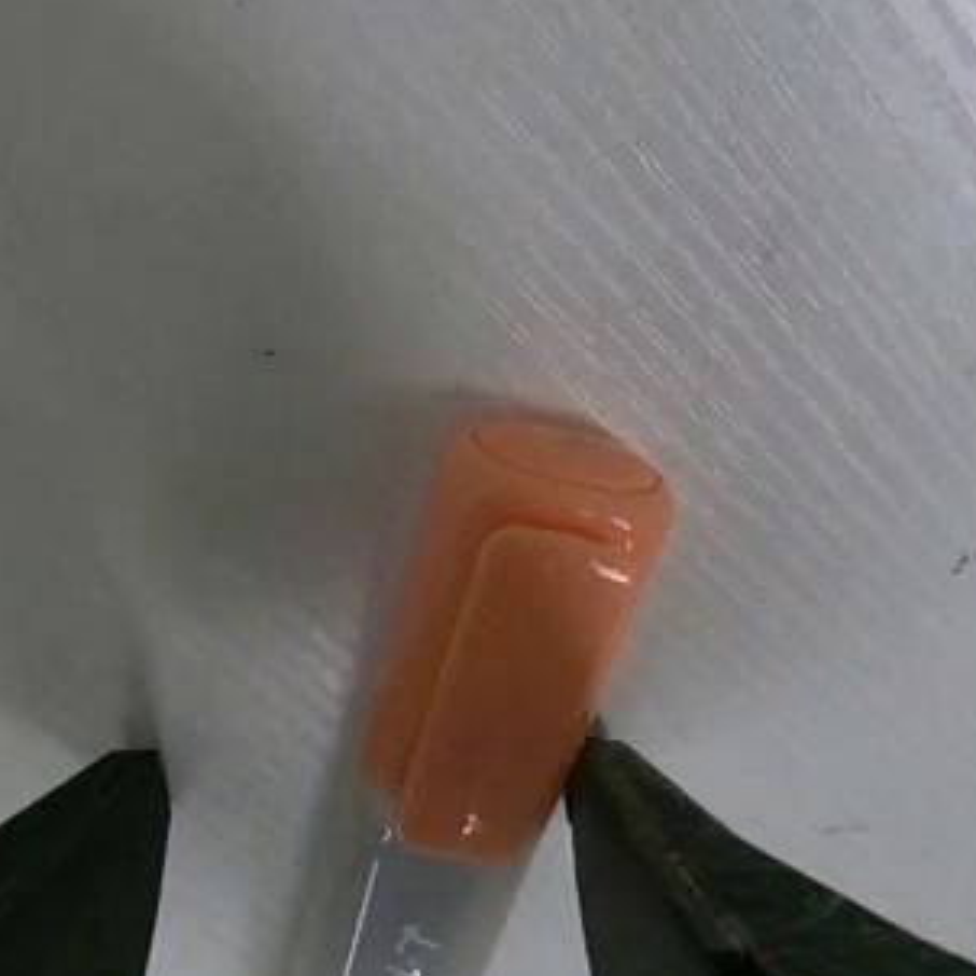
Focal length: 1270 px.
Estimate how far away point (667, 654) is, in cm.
13.5
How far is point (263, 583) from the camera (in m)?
0.130
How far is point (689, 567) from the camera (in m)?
0.129
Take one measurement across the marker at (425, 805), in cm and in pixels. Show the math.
Actual size ~ 2.0 cm
Opposite edges: (358, 783), (536, 842)
Size in pixels = sqrt((536 - 358)**2 + (842 - 783)**2) = 188 px
